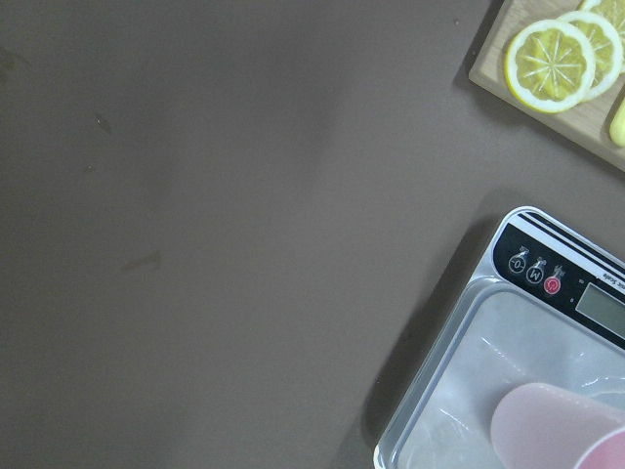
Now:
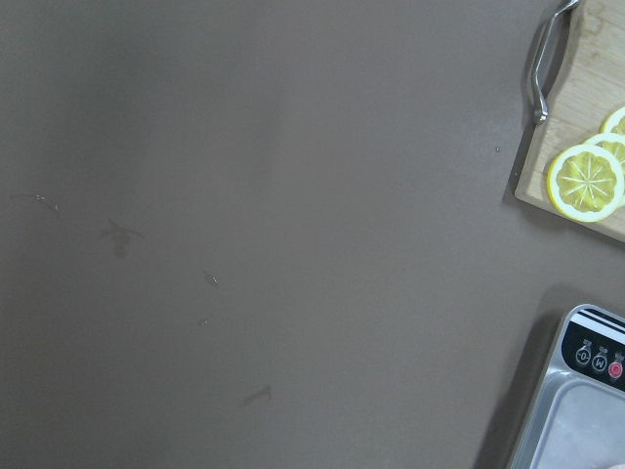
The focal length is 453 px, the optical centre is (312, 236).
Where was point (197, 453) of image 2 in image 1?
[70, 314]
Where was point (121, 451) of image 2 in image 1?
out of view
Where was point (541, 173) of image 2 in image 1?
[500, 49]
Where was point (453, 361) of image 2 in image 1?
[372, 254]
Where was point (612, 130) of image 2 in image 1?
[592, 10]
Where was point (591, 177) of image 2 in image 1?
[557, 60]
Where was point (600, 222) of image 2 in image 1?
[559, 115]
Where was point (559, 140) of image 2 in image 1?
[526, 13]
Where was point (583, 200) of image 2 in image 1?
[543, 86]
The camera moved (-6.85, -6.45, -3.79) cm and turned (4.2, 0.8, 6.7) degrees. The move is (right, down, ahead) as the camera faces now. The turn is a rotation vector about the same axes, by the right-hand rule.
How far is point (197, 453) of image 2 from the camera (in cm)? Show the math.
In image 1: (70, 314)
Lens distortion: small
With the camera's turn undone = (70, 314) rotated by (-4.2, -0.8, -6.7) degrees = (70, 378)
Shift in x = 70 - 197 = -127 px
Pixels from centre = 70 - 312 = -242 px
Depth = (focal length · move right - pixels from centre · move ahead) / shift = (453 · (-6.85) - (-242) · (-3.79)) / (-127) = (-3103.05 - 917.18) / (-127) = -4020.23 / (-127) = 31.7 cm
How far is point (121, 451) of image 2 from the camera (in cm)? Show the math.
In image 1: out of view, so can't triangulate
Depth by eye ≈ 31.0 cm
